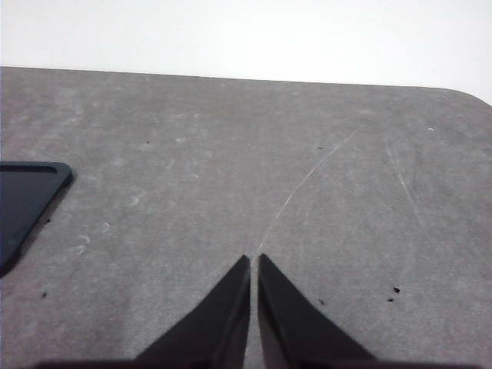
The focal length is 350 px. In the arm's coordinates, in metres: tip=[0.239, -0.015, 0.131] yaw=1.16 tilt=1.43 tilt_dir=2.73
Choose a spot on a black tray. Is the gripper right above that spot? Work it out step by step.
Black tray: at (23, 201)
Spot straight below the gripper: below the picture
Error right in the picture ≈ -0.211 m
Error up in the picture ≈ 0.177 m
Picture right, in the arm's axes = (cos(yaw), sin(yaw)) = (cos(1.16), sin(1.16)) = (0.399, 0.917)
Picture up, in the arm's axes = (-sin(yaw), cos(yaw)) = (-0.917, 0.399)
Move = error right × picture right + error up × picture up = -0.211 × (0.399, 0.917) + 0.177 × (-0.917, 0.399) = (-0.246, -0.123) m
Target = tip + move = (0.239, -0.015) + (-0.246, -0.123) = (-0.007, -0.138) m
Length of the move = √((-0.246)² + (-0.123)²) = 0.275 m
Lined up (within 0.02 m)? 0.275 ≥ 0.02, so no
